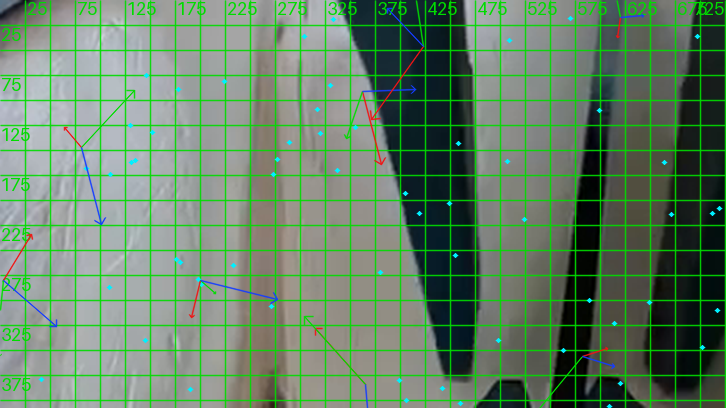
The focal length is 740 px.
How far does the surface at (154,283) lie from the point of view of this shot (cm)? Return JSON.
{"result_cm": 15.4}

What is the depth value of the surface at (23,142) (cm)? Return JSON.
{"result_cm": 20.2}

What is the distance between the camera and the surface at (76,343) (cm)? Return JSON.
{"result_cm": 15.0}

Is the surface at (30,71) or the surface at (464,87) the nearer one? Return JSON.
{"result": "surface at (464,87)"}

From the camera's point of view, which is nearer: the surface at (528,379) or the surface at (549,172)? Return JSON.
{"result": "surface at (528,379)"}

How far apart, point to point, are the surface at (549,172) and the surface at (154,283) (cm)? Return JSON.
{"result_cm": 8.1}

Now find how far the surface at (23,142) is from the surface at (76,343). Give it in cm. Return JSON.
{"result_cm": 7.3}

